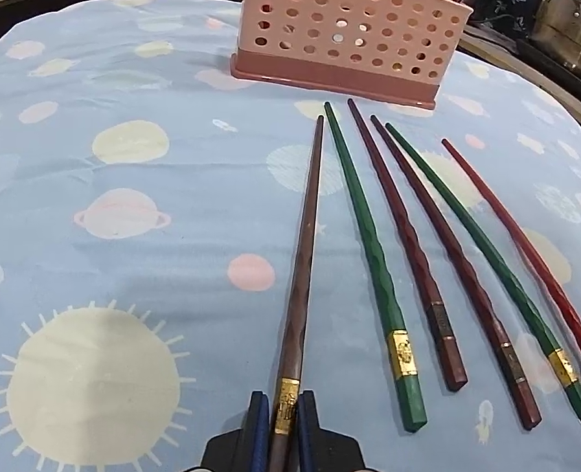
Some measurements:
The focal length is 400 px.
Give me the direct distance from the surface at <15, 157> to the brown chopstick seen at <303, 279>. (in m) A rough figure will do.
0.18 m
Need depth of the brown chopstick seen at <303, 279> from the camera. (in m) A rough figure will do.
0.17 m
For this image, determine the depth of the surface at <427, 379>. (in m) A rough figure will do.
0.14 m
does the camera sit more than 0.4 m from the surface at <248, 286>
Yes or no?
no
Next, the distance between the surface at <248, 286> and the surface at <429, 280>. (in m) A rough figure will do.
0.08 m
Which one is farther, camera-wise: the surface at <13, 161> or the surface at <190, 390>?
the surface at <13, 161>
